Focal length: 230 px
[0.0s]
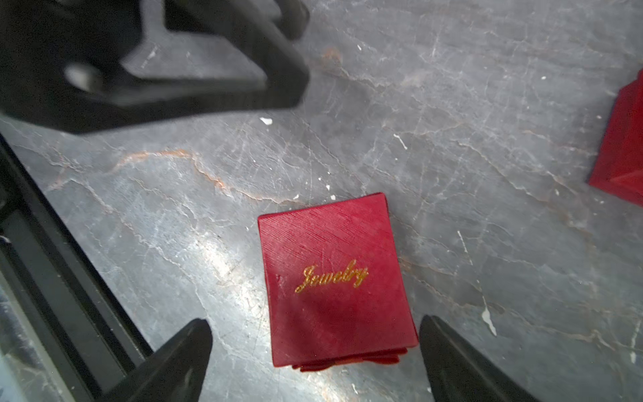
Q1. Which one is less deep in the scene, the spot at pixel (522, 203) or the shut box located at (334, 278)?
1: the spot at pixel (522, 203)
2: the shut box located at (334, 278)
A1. 2

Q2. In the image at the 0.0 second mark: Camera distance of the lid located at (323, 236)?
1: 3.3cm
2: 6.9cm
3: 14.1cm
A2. 3

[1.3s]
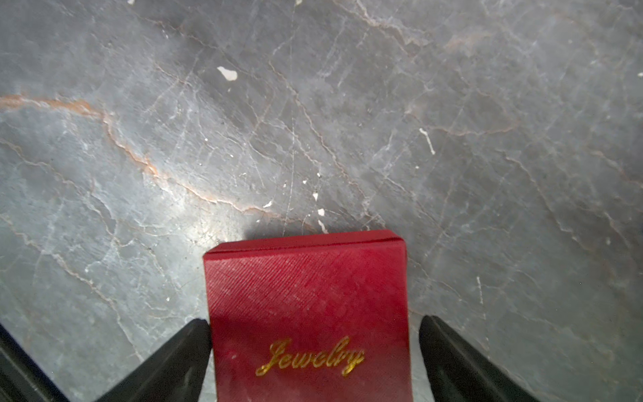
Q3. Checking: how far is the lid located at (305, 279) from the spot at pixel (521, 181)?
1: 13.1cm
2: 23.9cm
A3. 1

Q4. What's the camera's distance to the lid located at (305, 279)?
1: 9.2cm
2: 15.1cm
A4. 1

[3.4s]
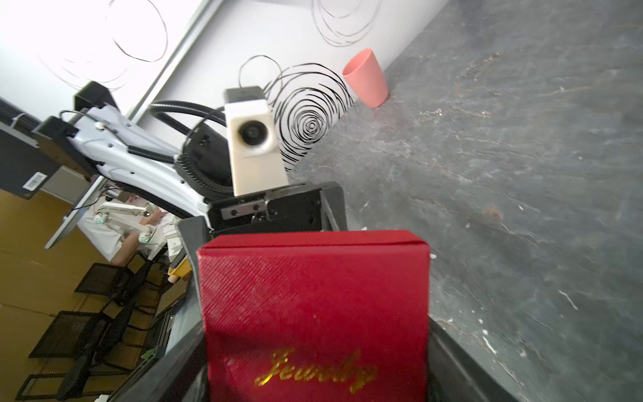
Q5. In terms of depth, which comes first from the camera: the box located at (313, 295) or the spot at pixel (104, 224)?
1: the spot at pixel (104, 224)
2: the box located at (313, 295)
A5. 2

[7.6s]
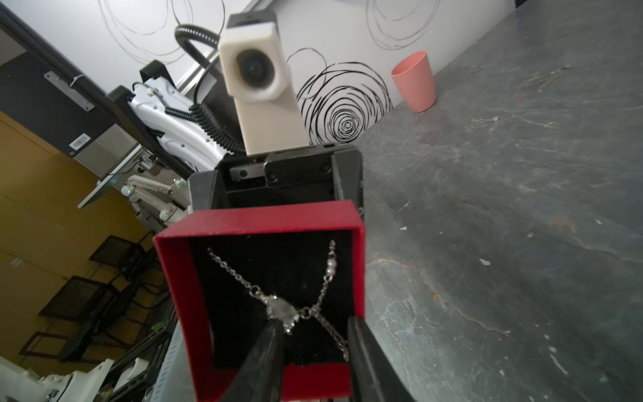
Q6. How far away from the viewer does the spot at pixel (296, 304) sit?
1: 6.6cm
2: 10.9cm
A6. 2

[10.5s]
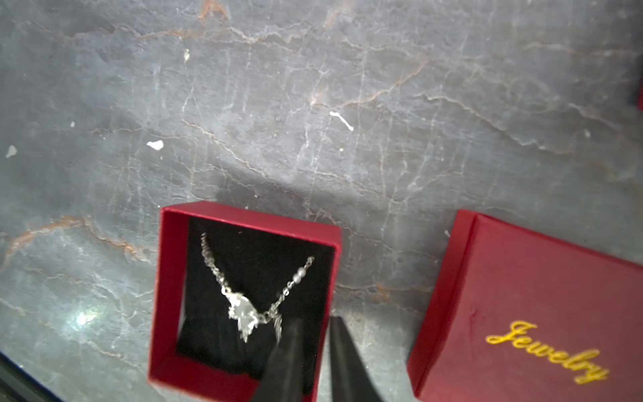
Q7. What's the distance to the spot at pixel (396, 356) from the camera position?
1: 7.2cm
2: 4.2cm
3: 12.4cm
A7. 3

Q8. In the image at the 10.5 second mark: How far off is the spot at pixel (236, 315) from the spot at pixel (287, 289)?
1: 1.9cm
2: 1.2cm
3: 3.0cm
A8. 3

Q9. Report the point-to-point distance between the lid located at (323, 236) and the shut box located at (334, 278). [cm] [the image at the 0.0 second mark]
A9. 2.4cm

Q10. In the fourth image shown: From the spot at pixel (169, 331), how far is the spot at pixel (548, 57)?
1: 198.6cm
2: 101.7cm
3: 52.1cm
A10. 2

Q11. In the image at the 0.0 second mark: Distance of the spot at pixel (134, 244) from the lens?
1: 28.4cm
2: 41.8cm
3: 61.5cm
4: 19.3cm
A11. 4

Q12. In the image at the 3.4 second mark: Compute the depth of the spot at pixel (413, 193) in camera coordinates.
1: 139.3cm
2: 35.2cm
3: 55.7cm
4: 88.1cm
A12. 2

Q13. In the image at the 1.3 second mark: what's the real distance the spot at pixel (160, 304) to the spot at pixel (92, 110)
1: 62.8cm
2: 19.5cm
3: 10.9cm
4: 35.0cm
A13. 3

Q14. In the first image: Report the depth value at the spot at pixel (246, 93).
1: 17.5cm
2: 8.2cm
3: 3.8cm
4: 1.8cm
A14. 2

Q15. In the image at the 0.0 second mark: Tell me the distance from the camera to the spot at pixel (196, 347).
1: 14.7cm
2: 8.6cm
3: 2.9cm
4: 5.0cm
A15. 2

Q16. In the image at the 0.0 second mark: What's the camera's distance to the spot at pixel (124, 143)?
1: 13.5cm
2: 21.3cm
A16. 2

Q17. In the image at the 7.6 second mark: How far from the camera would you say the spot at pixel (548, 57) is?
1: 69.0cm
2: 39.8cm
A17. 2

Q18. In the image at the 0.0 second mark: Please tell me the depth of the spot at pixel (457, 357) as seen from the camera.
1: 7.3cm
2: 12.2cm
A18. 1

